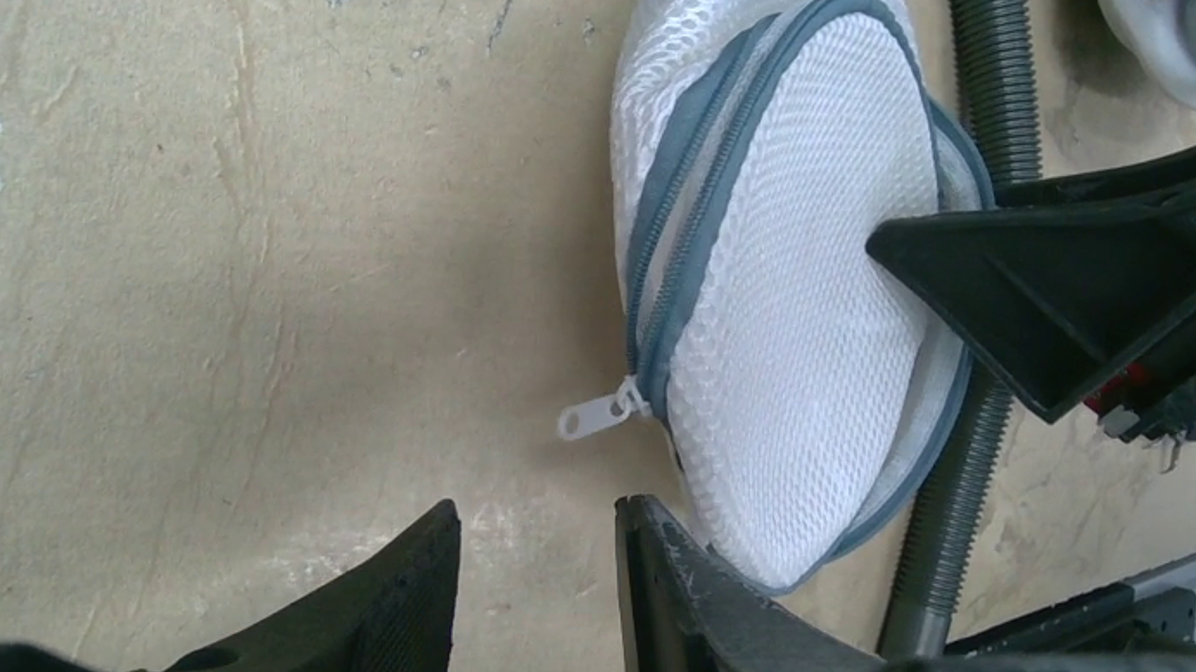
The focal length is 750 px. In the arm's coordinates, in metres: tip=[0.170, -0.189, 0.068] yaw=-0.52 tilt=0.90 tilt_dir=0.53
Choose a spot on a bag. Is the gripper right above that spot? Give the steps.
Bag: at (788, 144)
Spot straight below the gripper: (434, 461)
Error right in the picture ~ 0.074 m
Error up in the picture ~ 0.083 m
Picture right, in the arm's axes = (cos(yaw), sin(yaw)) = (cos(-0.52), sin(-0.52)) = (0.868, -0.497)
Picture up, in the arm's axes = (-sin(yaw), cos(yaw)) = (0.497, 0.868)
Move = error right * picture right + error up * picture up = 0.074 * (0.868, -0.497) + 0.083 * (0.497, 0.868) = (0.105, 0.035) m
Target = tip + move = (0.170, -0.189) + (0.105, 0.035) = (0.275, -0.154) m
Distance to move = sqrt(0.105**2 + 0.035**2) = 0.111 m
Lined up (within 0.02 m)? 0.111 >= 0.02, so no
